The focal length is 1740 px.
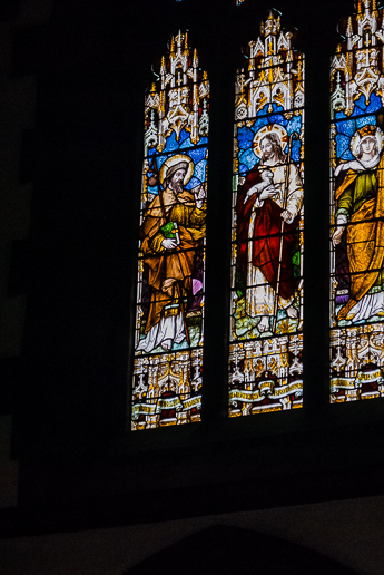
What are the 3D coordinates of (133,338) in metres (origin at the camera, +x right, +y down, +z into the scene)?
(-0.28, 0.24, 8.45)

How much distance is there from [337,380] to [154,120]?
1846mm

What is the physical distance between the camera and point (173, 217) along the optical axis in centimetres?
861

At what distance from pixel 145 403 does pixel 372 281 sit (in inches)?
48.3

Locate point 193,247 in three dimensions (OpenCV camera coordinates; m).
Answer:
(0.01, -0.19, 8.50)

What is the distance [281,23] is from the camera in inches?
346

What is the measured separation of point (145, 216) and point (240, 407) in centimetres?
122

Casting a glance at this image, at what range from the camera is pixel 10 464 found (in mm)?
8107

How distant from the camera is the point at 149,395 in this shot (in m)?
8.28

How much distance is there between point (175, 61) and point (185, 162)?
2.03 ft

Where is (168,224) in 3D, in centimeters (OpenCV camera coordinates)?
(-12, -31, 861)

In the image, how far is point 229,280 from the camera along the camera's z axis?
834 centimetres

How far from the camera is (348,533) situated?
23.9 feet

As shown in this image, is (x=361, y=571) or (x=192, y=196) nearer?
(x=361, y=571)

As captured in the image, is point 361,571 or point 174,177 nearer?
point 361,571

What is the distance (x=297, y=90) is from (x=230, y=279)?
40.2 inches

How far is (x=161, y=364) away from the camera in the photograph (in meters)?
8.31

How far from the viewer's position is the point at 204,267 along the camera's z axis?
27.6ft

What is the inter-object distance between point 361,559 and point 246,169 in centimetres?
220

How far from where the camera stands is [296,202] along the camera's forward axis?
27.4 ft

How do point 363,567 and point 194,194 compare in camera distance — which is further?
point 194,194
